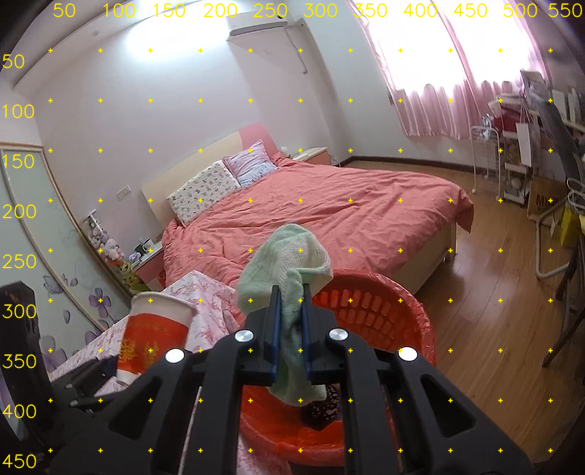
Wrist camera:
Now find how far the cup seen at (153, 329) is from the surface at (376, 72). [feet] The cup seen at (153, 329) lies at a distance from the surface at (376, 72) of about 9.1 ft.
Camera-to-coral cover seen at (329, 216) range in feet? Relative to the camera, the coral cover seen at (329, 216) sits at a depth of 3.4 ft.
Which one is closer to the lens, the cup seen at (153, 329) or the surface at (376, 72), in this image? Looking at the cup seen at (153, 329) and the surface at (376, 72), what sits nearer the lens is the cup seen at (153, 329).
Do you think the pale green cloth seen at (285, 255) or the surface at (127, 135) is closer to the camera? Comparing the pale green cloth seen at (285, 255) with the surface at (127, 135), the nearer to the camera is the pale green cloth seen at (285, 255).
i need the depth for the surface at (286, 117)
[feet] The surface at (286, 117) sits 8.0 ft from the camera.
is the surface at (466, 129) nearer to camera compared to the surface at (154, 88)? yes
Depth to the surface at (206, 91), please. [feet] The distance from the camera to the surface at (206, 91) is 6.3 ft.
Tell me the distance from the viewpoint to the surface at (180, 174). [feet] The image puts the surface at (180, 174) at a depth of 6.6 ft.
